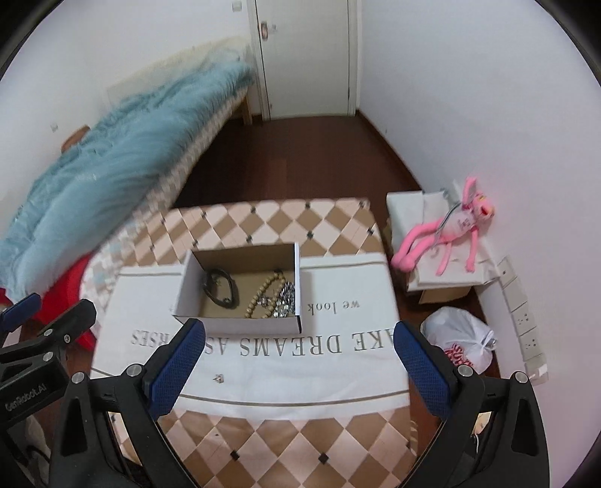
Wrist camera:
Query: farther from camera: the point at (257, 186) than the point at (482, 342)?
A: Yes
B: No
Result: A
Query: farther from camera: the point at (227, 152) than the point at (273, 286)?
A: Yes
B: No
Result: A
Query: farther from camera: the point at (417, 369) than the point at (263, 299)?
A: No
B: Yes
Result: A
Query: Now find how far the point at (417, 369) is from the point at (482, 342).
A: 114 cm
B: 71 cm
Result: B
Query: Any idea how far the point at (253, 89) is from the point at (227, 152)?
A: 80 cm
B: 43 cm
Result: A
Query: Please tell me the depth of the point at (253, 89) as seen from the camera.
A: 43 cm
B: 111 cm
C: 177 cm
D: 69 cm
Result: C
